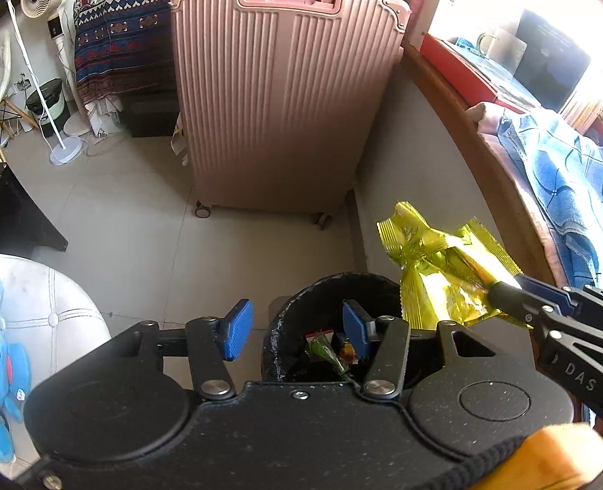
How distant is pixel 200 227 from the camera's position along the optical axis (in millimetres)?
927

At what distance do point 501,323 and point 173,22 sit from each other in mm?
774

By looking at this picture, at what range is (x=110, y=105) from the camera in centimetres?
97.9

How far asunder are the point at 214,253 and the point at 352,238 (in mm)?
472

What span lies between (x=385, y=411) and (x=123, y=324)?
90.2 centimetres

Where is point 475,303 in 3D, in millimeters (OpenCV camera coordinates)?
(119, 45, 161)

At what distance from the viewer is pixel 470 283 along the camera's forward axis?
0.17 m

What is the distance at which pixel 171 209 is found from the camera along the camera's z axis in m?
0.95

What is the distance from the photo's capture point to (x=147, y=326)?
0.281ft

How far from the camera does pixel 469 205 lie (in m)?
0.40

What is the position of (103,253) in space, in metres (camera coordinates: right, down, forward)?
(-0.696, 0.057, 0.820)

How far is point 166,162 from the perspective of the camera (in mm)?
1062

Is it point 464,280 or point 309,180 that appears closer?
point 464,280

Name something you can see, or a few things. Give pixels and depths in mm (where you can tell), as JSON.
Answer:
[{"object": "green wrapper", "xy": [324, 352]}, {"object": "crumpled yellow foil wrapper", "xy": [433, 271], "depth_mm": 178}, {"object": "black-lined trash bin", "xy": [298, 298], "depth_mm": 441}, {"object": "white tufted seat", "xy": [49, 309]}, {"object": "pink ribbed suitcase", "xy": [279, 102], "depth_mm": 587}]

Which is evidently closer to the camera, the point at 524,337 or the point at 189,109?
the point at 524,337

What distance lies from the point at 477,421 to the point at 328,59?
60.7 centimetres

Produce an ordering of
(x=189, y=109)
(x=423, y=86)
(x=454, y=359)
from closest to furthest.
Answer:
(x=454, y=359), (x=423, y=86), (x=189, y=109)

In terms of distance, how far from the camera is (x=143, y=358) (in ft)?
0.22
